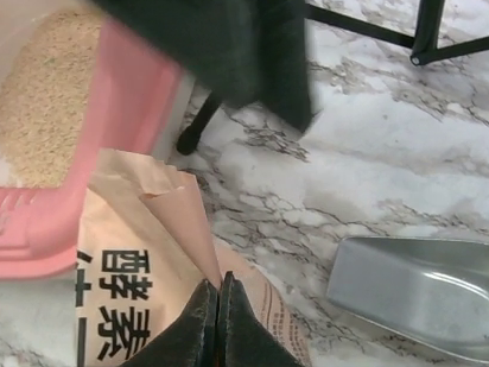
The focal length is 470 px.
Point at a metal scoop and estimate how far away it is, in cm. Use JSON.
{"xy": [471, 301], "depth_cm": 33.2}
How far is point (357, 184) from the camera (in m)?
0.39
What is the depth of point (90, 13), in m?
0.53
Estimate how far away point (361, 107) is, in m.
0.42
